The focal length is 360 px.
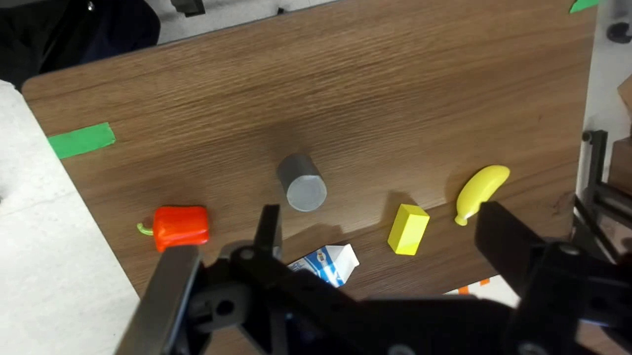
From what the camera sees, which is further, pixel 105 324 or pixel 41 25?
pixel 105 324

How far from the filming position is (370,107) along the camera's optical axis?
43.2 centimetres

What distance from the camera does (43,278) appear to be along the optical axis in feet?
4.21

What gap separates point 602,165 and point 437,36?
1.39m

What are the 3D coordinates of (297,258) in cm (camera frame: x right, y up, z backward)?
(-2.8, -11.1, -50.7)

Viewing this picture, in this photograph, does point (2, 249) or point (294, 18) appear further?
point (2, 249)

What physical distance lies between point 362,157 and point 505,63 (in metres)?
0.21

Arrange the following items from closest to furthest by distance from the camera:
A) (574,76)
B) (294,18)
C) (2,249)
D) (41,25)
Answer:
(294,18)
(574,76)
(41,25)
(2,249)

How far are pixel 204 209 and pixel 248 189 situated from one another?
0.189 feet

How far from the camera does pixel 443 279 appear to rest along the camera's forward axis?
57.8 centimetres

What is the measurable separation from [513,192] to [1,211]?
1442mm

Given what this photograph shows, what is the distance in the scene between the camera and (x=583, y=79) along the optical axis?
47.3cm

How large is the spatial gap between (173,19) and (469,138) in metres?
0.91

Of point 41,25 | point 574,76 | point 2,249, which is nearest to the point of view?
point 574,76

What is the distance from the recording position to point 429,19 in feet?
1.32

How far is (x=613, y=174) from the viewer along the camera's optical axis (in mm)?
1429

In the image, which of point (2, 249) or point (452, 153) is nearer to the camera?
point (452, 153)

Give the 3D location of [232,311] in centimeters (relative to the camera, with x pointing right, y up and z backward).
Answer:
(-2.5, -3.9, -10.7)

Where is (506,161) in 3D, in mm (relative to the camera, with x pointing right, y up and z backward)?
(263, 24, -506)

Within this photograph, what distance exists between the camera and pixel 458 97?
1.472ft

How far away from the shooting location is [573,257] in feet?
0.35

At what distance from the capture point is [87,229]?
1.24 m

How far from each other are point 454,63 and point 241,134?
264mm
